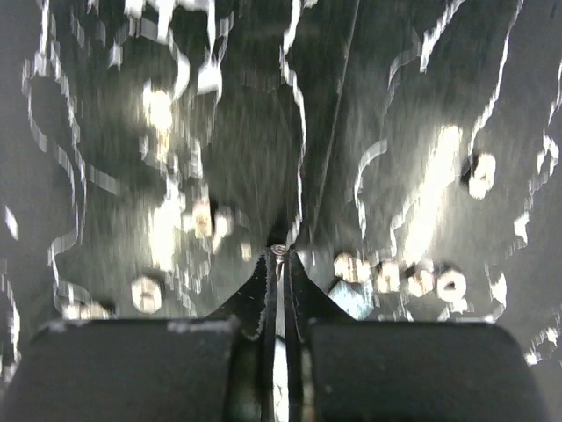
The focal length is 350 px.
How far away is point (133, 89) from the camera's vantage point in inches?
5.01

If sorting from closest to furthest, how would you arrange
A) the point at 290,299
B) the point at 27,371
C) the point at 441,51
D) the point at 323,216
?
the point at 27,371
the point at 290,299
the point at 441,51
the point at 323,216

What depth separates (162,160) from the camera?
138 mm

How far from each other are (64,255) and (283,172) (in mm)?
107

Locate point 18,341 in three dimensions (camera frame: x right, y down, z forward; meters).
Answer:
(-0.137, 0.065, 0.175)

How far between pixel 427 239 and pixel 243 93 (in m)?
0.10

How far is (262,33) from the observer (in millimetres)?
120

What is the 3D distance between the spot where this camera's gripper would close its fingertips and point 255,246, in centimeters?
1.3

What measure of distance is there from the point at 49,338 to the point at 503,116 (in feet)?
0.51

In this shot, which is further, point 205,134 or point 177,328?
point 205,134

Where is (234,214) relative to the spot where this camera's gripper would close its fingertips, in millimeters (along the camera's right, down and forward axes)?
(-20, -19, -1)

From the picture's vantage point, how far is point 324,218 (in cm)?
14.9

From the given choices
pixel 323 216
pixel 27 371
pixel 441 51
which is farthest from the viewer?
pixel 323 216

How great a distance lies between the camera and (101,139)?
5.30 inches

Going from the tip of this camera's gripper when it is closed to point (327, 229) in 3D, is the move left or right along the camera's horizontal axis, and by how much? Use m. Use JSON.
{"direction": "right", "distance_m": 0.021}

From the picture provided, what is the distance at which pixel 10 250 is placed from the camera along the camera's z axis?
0.15 m

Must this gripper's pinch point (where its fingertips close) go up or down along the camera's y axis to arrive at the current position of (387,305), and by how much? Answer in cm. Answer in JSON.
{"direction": "down", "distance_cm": 2.5}

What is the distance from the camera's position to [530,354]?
0.18m

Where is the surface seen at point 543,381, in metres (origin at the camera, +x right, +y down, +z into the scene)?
(0.146, 0.094, 0.191)

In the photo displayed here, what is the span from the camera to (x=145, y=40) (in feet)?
0.40

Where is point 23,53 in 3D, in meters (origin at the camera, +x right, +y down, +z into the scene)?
(-0.094, -0.058, 0.122)

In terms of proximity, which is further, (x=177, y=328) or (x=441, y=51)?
(x=441, y=51)

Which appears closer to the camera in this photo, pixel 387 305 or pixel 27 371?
pixel 27 371

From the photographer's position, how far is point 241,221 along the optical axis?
149 mm

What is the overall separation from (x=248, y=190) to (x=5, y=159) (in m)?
0.10

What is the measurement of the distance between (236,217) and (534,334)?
0.17 m

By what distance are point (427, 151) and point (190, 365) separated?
0.430ft
